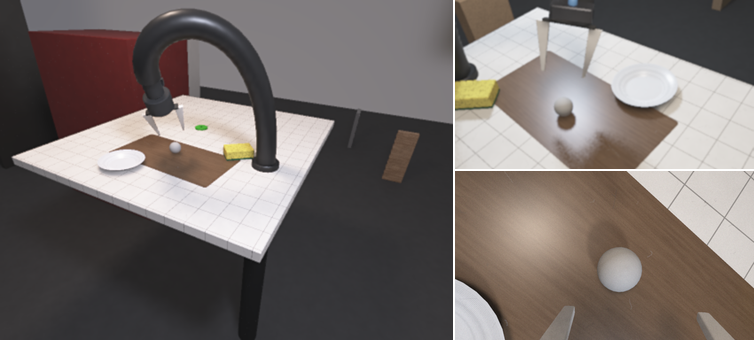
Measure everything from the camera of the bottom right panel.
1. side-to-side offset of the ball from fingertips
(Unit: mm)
9 mm left
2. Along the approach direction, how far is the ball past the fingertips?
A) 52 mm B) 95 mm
A
